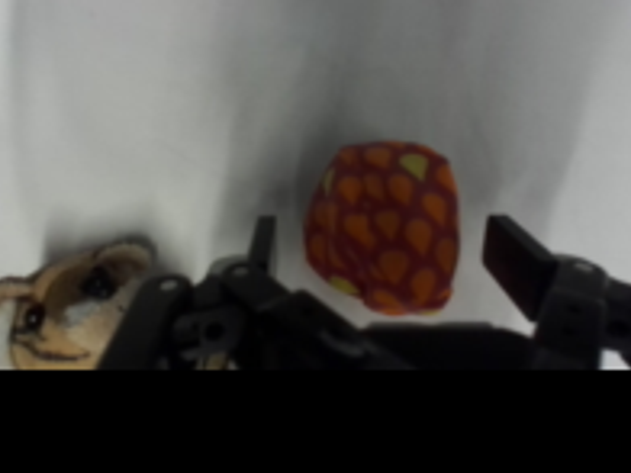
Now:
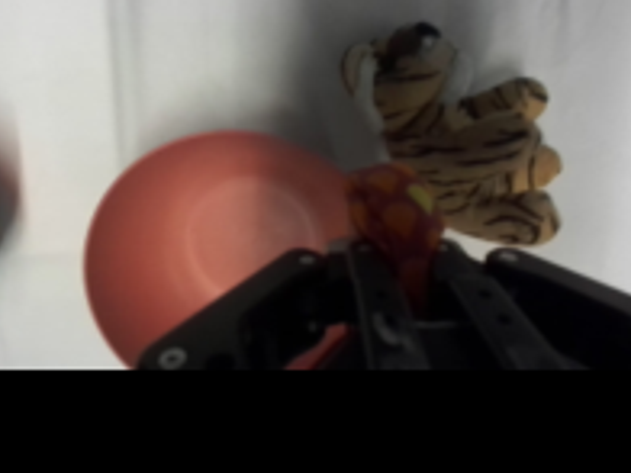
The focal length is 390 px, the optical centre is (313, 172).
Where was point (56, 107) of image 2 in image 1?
out of view
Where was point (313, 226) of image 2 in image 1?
out of view
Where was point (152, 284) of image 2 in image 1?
out of view
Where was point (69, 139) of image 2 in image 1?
out of view
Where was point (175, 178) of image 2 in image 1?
out of view
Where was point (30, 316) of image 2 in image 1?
out of view
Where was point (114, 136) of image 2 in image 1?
out of view
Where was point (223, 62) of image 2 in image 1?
out of view
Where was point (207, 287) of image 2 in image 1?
out of view
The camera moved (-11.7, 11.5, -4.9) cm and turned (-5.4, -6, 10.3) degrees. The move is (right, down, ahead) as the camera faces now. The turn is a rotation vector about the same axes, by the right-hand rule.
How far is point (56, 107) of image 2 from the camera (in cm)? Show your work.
In image 1: out of view, so can't triangulate
Depth ≈ 26.0 cm
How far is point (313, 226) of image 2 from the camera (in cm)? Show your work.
In image 1: out of view, so can't triangulate
Depth ≈ 26.8 cm
